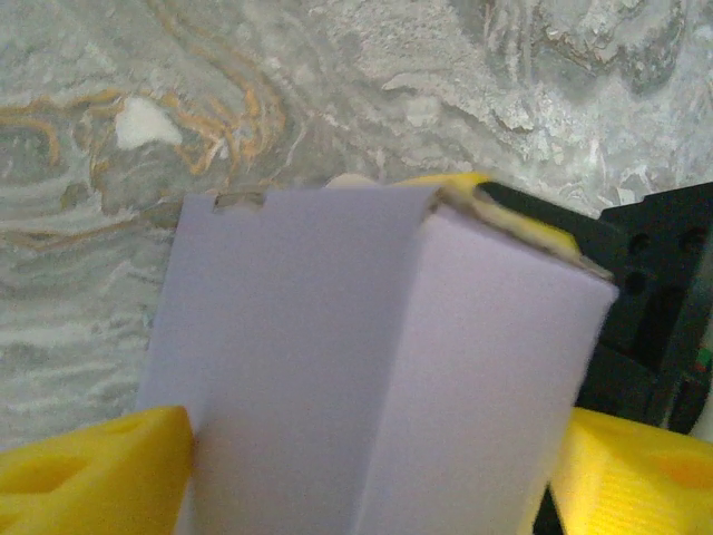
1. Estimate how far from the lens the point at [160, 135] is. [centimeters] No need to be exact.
approximately 16cm
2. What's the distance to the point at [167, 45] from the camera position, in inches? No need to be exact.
approximately 6in
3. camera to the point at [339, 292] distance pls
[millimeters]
approximately 69mm
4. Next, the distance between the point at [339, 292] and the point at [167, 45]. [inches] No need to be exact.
approximately 5in
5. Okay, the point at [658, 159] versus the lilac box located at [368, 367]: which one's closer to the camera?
the lilac box located at [368, 367]
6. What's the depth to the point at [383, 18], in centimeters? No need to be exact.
approximately 20cm
